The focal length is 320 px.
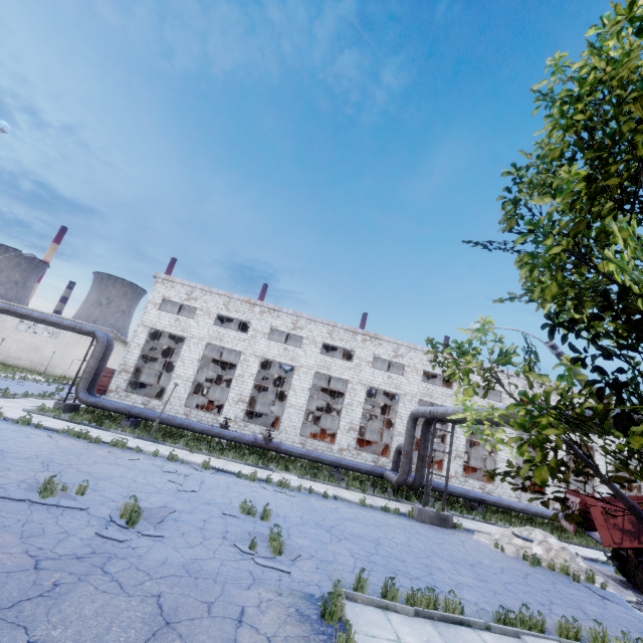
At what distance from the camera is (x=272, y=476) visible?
16641 mm

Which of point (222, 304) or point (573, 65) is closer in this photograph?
point (573, 65)

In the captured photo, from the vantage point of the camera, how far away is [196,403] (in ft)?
120

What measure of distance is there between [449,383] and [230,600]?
3720 centimetres

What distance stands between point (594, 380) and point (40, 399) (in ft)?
97.4

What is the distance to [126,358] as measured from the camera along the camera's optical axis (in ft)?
80.6

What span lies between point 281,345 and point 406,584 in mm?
19755

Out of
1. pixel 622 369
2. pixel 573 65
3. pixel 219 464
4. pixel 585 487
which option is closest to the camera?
pixel 622 369

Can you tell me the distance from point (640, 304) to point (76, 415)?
2287 cm

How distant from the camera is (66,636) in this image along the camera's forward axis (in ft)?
13.3

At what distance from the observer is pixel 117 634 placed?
4289 millimetres

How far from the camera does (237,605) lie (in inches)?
218

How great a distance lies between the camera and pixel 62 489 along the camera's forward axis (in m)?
8.30

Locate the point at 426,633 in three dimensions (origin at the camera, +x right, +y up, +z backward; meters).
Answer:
(2.01, -5.97, -6.15)

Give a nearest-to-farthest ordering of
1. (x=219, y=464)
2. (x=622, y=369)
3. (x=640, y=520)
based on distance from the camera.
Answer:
(x=622, y=369), (x=640, y=520), (x=219, y=464)

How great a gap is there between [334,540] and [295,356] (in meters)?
17.2

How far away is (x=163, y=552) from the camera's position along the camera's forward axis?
6641mm

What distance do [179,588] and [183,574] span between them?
478 mm

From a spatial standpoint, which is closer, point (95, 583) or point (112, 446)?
point (95, 583)

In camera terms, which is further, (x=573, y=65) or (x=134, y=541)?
(x=134, y=541)

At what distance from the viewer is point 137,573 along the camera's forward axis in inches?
225

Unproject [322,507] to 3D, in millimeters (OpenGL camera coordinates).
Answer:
(20, -7604, -13117)

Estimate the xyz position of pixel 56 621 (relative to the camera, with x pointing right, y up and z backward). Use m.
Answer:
(-3.50, -3.96, -4.25)
